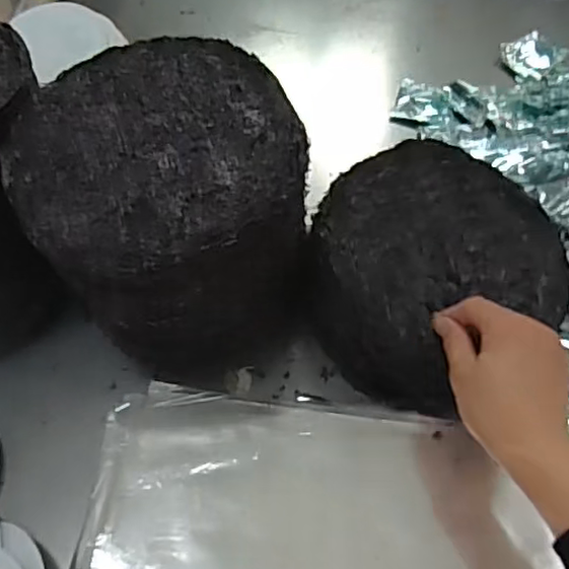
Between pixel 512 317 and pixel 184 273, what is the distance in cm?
22.2

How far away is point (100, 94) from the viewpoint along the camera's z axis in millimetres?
468

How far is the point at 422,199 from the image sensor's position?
0.546 m

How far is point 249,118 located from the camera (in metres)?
0.454

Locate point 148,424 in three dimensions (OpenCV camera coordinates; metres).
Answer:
(-0.110, 0.113, 0.502)

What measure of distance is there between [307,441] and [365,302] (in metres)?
0.118

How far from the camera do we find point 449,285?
0.527 m

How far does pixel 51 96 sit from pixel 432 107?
462mm

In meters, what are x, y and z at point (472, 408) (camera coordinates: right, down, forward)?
(0.123, 0.081, 0.419)

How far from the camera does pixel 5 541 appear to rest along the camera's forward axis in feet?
1.466

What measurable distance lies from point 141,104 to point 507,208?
0.322 metres

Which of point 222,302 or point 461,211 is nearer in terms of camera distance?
point 222,302

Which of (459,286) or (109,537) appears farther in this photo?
(459,286)

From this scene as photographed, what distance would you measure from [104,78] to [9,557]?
358 millimetres

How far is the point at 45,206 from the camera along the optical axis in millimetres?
425

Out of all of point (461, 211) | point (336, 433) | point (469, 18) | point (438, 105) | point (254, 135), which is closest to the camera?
point (254, 135)

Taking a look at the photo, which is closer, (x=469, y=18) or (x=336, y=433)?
(x=336, y=433)

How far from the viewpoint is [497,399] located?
0.409 meters

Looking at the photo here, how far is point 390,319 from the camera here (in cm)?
49.9

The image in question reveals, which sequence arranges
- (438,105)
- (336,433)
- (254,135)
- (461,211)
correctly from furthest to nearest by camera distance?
1. (438,105)
2. (461,211)
3. (336,433)
4. (254,135)

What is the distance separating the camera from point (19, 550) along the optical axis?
0.440 meters

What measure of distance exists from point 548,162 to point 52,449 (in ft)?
1.735

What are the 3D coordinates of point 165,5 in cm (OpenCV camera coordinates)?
(-16.6, -39.0, 88.2)
